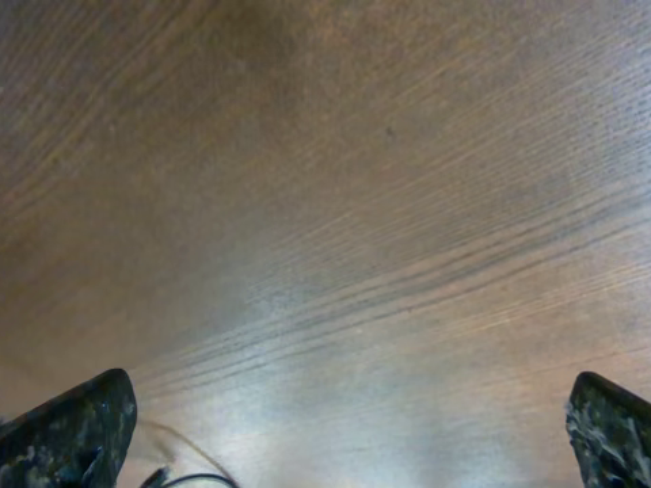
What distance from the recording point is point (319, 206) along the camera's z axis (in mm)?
220

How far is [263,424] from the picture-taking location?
357 millimetres

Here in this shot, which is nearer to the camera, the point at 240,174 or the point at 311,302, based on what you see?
the point at 240,174

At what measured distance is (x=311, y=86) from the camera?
7.31 inches

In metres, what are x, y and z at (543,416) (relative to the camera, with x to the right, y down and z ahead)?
(0.137, 0.108, 0.267)

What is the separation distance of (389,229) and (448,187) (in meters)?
0.04

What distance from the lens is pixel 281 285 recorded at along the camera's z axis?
0.26m

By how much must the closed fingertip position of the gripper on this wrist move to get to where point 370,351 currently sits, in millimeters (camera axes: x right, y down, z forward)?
(24, 33, 178)

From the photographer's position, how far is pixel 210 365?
32.6 cm

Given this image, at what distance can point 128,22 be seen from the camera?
0.19 metres

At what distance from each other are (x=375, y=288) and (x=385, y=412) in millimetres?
115

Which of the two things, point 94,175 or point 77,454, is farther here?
point 94,175

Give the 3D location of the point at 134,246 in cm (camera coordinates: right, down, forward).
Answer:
(-11.5, 0.1, 27.2)

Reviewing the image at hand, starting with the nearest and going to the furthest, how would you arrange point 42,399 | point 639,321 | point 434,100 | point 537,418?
point 434,100 < point 639,321 < point 537,418 < point 42,399

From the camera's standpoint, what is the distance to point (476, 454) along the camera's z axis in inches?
12.14

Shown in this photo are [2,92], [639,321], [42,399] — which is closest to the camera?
[639,321]

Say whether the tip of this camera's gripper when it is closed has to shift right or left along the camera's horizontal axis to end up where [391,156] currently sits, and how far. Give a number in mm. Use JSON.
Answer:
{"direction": "right", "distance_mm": 25}

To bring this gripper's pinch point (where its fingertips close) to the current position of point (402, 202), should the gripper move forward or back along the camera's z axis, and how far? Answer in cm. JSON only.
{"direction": "forward", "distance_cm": 11.2}

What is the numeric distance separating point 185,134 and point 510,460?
11.75 inches

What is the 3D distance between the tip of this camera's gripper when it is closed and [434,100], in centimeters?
12.9

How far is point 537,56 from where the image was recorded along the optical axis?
0.16 metres

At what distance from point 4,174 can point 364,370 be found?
0.809 feet

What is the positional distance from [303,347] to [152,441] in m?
0.24

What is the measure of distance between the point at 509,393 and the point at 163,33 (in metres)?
0.27

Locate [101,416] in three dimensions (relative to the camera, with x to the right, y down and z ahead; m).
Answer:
(-0.043, 0.033, 0.086)

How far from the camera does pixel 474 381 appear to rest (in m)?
0.27

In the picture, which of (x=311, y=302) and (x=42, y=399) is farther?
(x=42, y=399)
